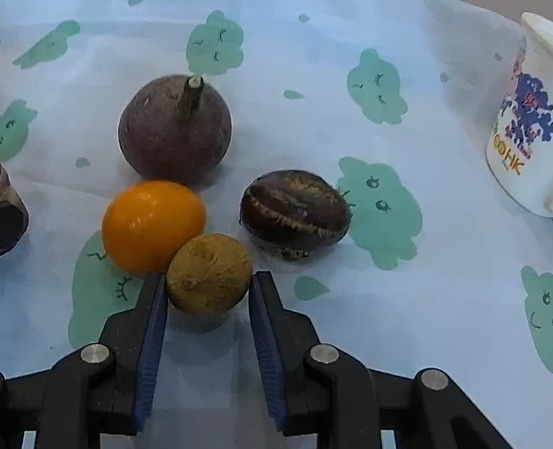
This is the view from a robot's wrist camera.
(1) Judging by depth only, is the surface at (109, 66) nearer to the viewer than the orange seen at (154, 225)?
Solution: no
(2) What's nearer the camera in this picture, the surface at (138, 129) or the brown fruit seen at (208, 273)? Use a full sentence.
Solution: Of the surface at (138, 129) and the brown fruit seen at (208, 273), nearest the camera position is the brown fruit seen at (208, 273).
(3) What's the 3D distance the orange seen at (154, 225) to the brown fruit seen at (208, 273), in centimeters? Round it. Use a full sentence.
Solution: The 3D distance between the orange seen at (154, 225) and the brown fruit seen at (208, 273) comes to 3 cm.
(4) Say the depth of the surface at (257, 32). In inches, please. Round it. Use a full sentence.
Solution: From the viewpoint of this photo, the surface at (257, 32) is 10 in away.
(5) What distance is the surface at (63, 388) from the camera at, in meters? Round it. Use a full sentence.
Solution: Seen from the camera, the surface at (63, 388) lies at a depth of 0.06 m.
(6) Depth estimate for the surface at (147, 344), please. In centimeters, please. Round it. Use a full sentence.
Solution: The surface at (147, 344) has a depth from the camera of 8 cm.
